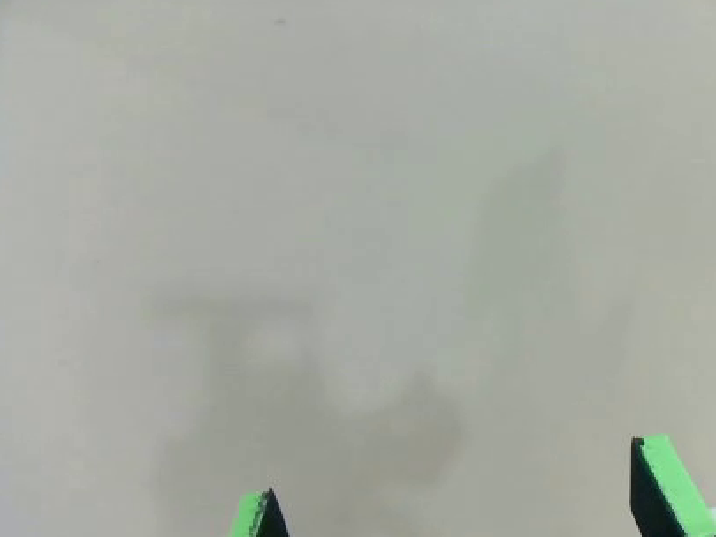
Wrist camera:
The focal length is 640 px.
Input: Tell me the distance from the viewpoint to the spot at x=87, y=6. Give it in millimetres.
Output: about 346 mm
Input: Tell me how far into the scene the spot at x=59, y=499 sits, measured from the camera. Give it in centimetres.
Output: about 31.3 cm
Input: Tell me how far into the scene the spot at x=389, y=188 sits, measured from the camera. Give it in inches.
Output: about 14.1 in
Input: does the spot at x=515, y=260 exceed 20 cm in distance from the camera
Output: yes
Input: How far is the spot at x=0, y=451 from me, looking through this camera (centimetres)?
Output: about 31.2 cm
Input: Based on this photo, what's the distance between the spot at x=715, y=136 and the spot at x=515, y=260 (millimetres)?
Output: about 181 mm
